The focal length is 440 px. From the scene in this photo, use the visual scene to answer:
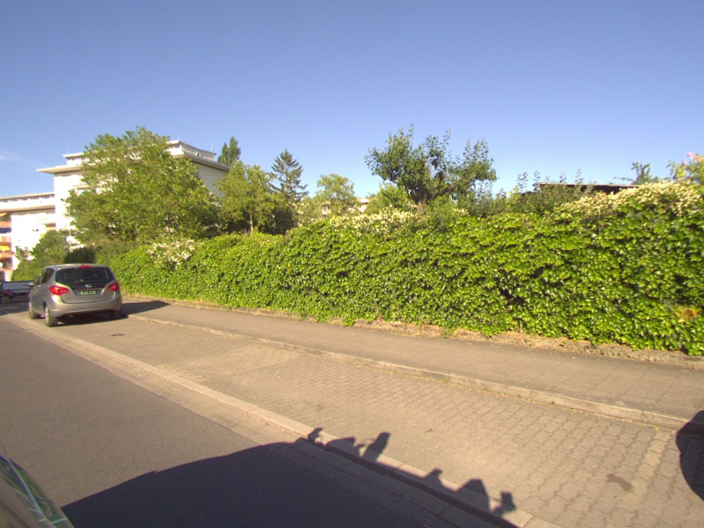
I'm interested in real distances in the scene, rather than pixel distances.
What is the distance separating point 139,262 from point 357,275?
42.0 feet

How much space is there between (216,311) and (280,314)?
2426 mm

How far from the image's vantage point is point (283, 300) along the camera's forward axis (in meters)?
10.8

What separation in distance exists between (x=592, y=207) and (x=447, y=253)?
7.23ft

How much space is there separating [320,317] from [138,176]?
42584mm

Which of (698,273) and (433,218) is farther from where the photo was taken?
(433,218)

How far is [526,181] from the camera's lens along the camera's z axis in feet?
22.6

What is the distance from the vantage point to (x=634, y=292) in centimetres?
542

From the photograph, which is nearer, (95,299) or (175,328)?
(175,328)

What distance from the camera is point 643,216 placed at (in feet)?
17.3

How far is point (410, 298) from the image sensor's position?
26.7ft

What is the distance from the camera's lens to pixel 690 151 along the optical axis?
737 cm

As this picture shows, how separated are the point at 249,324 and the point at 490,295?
16.6 ft

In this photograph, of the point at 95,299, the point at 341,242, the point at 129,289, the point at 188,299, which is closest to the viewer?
the point at 341,242

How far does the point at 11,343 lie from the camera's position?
30.0ft

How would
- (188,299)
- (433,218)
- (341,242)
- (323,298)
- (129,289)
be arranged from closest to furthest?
(433,218) < (341,242) < (323,298) < (188,299) < (129,289)

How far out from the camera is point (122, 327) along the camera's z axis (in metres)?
11.0

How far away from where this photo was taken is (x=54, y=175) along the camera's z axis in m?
78.8

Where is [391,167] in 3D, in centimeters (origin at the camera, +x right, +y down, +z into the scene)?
(87, -205, 963)

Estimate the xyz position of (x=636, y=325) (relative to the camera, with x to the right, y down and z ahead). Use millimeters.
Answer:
(3636, 765, 5478)

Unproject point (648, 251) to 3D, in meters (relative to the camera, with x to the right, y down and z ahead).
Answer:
(3.66, -0.15, 5.28)

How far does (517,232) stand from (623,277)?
150 cm

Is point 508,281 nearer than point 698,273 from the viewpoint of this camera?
No
